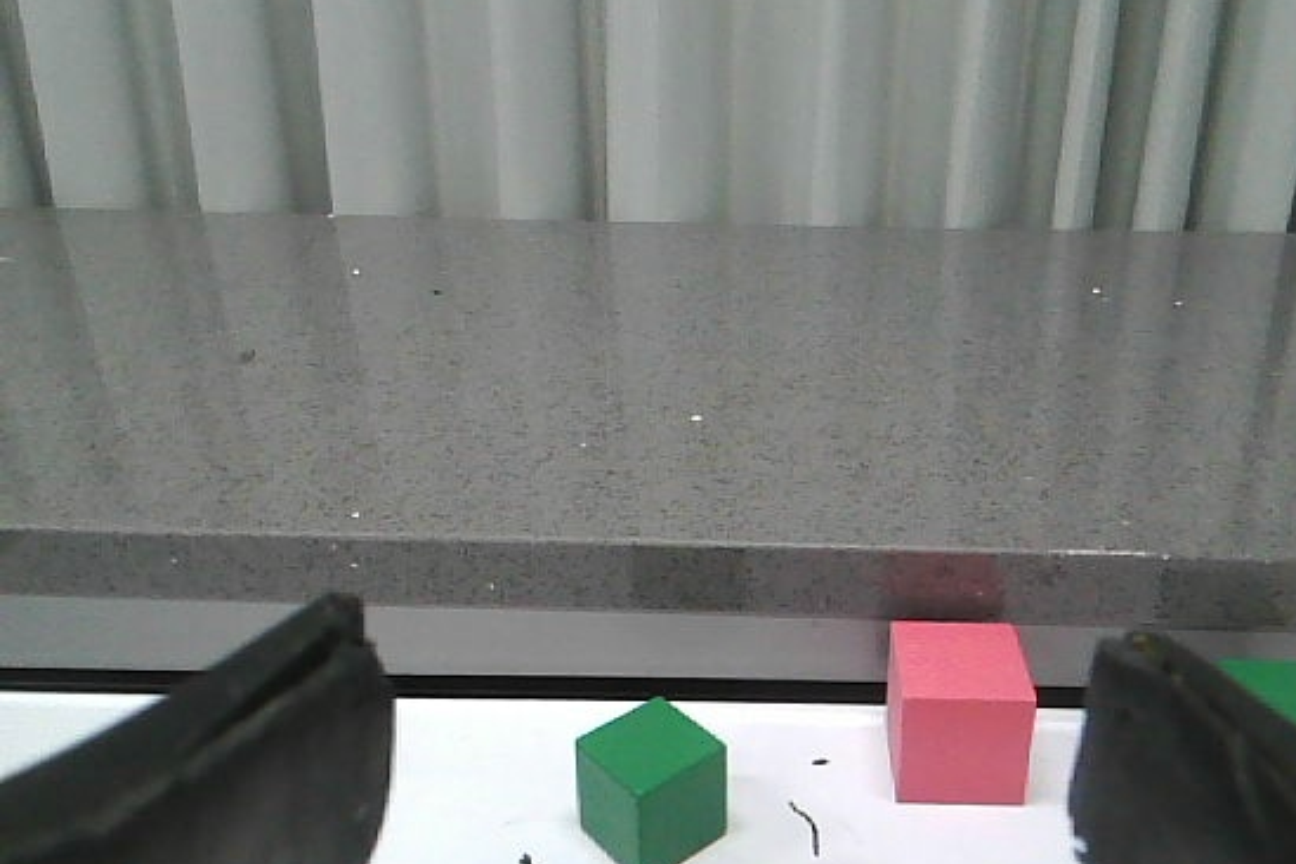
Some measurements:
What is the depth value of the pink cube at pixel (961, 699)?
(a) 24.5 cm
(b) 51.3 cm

b

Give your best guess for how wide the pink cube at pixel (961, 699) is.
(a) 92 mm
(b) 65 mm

b

